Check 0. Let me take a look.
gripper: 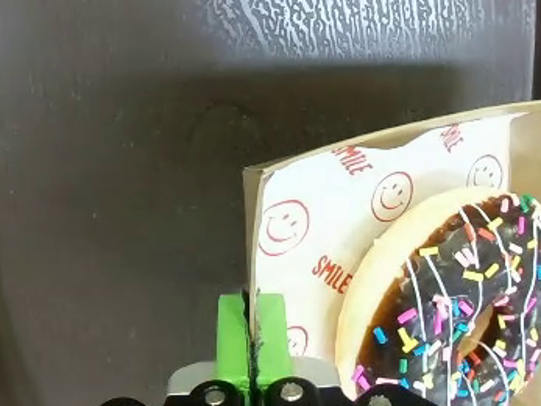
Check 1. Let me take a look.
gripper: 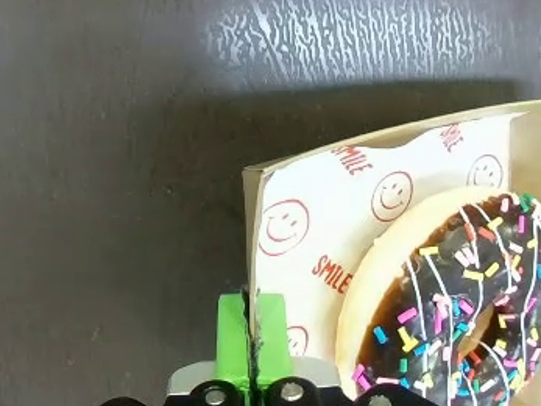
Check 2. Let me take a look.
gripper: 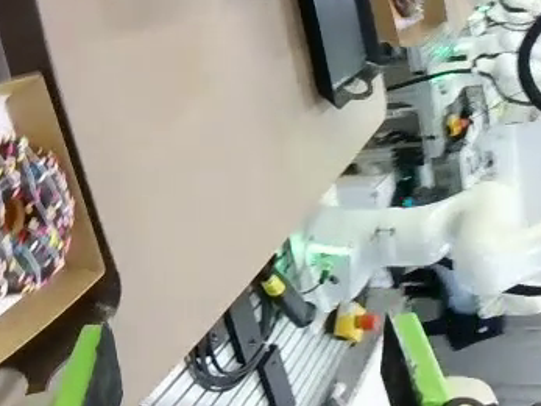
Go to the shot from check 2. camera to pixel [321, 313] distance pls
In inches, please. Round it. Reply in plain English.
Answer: Looks like 43 in.
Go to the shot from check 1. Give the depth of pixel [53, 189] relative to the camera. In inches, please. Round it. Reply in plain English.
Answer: Roughly 8 in.
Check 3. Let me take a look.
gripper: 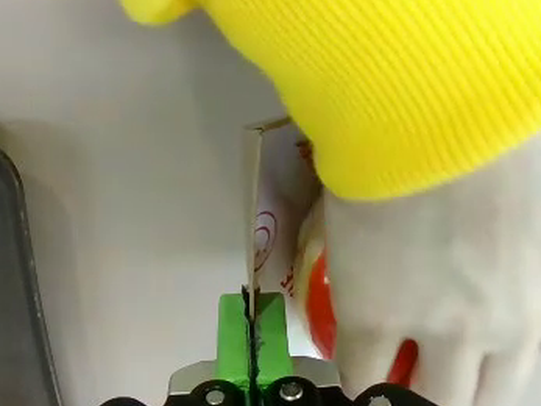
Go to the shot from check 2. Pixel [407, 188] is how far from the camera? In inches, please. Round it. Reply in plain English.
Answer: I'd estimate 102 in.
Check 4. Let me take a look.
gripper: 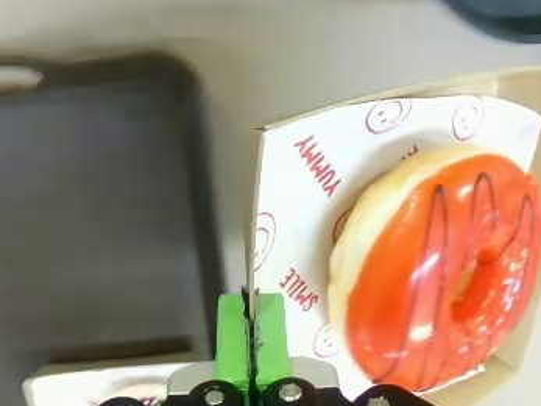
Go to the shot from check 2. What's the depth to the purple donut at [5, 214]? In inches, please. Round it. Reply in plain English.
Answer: I'd estimate 12 in.
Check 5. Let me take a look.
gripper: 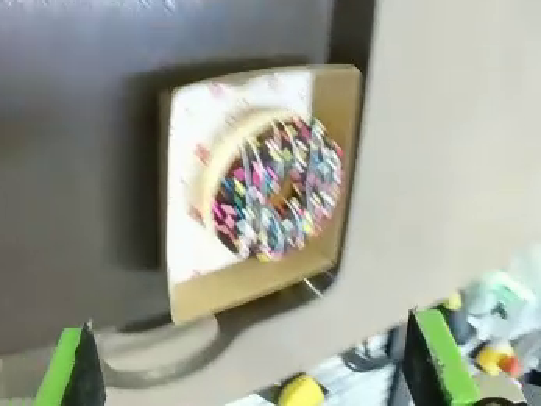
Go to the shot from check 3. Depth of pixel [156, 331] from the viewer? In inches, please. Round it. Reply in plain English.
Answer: The depth is 14 in.
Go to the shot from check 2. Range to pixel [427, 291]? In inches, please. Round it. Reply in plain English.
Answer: Depth: 141 in.
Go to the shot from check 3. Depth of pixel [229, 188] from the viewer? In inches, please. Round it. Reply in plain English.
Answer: 13 in.
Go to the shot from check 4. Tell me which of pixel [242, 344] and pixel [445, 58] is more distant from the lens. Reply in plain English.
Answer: That would be pixel [445, 58].
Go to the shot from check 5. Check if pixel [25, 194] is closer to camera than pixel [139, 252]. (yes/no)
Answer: Yes.
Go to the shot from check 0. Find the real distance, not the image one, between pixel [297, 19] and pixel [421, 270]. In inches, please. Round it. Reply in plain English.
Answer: The distance is about 4 in.
